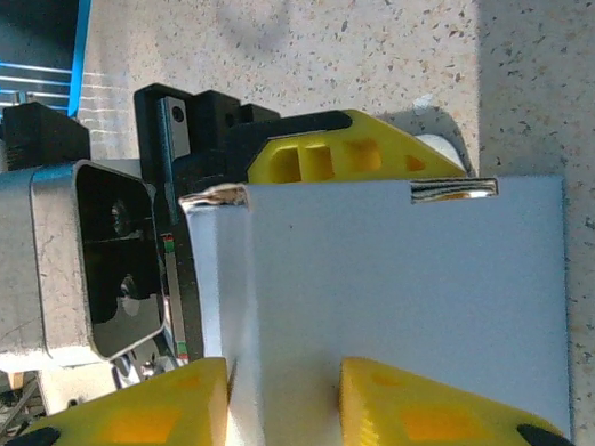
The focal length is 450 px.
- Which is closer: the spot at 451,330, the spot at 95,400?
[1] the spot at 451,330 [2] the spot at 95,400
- [2] the spot at 95,400
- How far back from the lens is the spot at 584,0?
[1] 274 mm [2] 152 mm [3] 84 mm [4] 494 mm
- [2] 152 mm
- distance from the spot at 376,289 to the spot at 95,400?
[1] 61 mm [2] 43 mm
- [1] 61 mm
